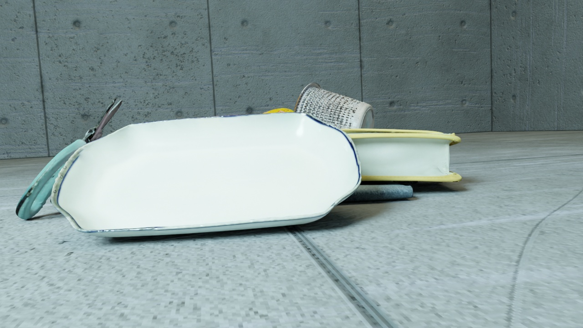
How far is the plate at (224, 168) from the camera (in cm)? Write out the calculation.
Opposite edges: (52, 190), (361, 168)
Physical span ≈ 28.4 cm
Apparent span = √((361 − 52)² + (190 − 168)²) = 310 px
Focal length ≈ 420 px
Distance = focal length × physical span / apparent span = 420 × 28.4 / 310 = 38.5 cm
